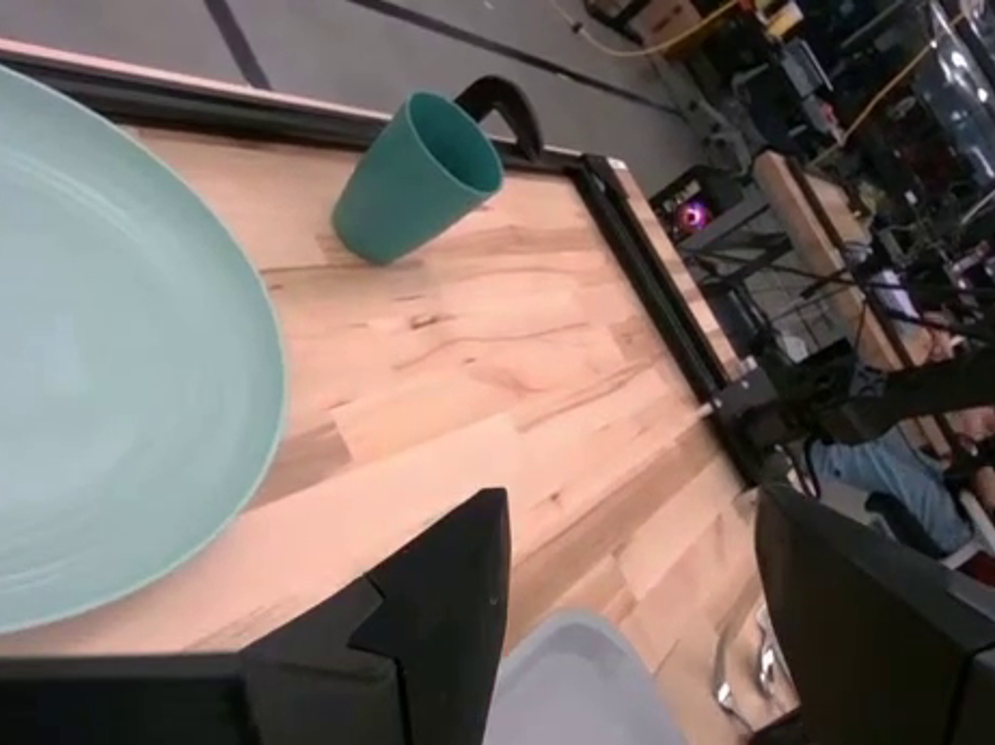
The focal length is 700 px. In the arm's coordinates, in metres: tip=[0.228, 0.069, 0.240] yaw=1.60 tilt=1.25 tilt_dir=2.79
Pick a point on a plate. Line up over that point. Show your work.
Plate: pixel (46, 370)
Going straight down, the gripper lands: below the picture
Gap right in the picture ≈ -0.069 m
Gap up in the picture ≈ 0.153 m
Picture right, in the arm's axes = (cos(yaw), sin(yaw)) = (cos(1.60), sin(1.60)) = (-0.029, 1.000)
Picture up, in the arm's axes = (-sin(yaw), cos(yaw)) = (-1.000, -0.029)
Move = gap right × picture right + gap up × picture up = -0.069 × (-0.029, 1.000) + 0.153 × (-1.000, -0.029) = (-0.151, -0.073) m
Target = tip + move = (0.228, 0.069) + (-0.151, -0.073) = (0.077, -0.004) m
Distance to move = √((-0.151)² + (-0.073)²) = 0.168 m
Already lined up (within 0.02 m)? 0.168 ≥ 0.02, so no
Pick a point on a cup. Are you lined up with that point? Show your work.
Cup: pixel (411, 178)
Going straight down, the gripper lands: below the picture
Gap right in the picture ≈ 0.029 m
Gap up in the picture ≈ 0.326 m
Picture right, in the arm's axes = (cos(yaw), sin(yaw)) = (cos(1.60), sin(1.60)) = (-0.029, 1.000)
Picture up, in the arm's axes = (-sin(yaw), cos(yaw)) = (-1.000, -0.029)
Move = gap right × picture right + gap up × picture up = 0.029 × (-0.029, 1.000) + 0.326 × (-1.000, -0.029) = (-0.327, 0.020) m
Target = tip + move = (0.228, 0.069) + (-0.327, 0.020) = (-0.099, 0.089) m
Distance to move = √((-0.327)² + 0.020²) = 0.328 m
Lined up (within 0.02 m)? 0.328 ≥ 0.02, so no
